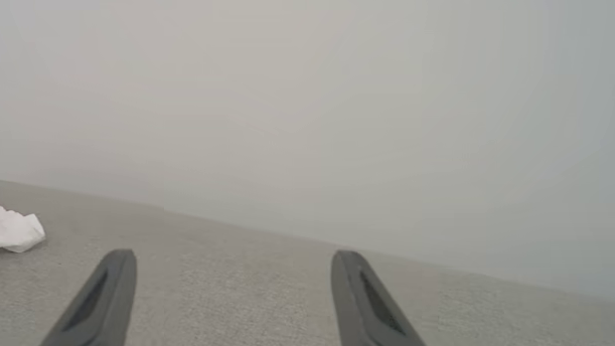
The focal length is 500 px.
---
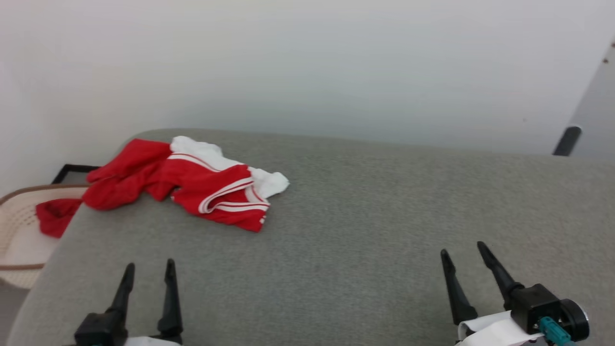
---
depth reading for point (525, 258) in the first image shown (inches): 25
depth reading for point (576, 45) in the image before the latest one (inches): 22
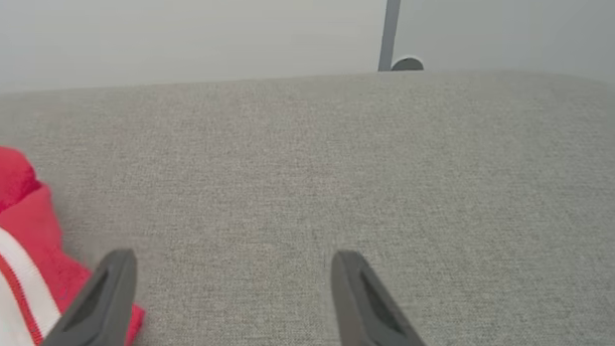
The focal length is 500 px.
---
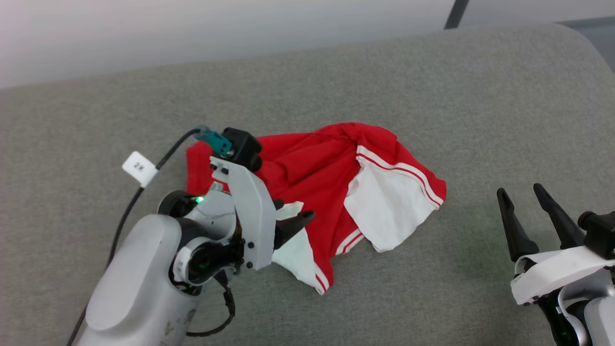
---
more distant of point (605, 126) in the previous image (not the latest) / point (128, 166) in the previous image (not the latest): point (605, 126) in the previous image (not the latest)
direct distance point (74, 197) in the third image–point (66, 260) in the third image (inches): 4
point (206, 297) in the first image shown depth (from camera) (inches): 14
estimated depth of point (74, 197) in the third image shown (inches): 11
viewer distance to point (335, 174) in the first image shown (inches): 25
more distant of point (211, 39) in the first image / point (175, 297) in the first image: point (211, 39) in the first image
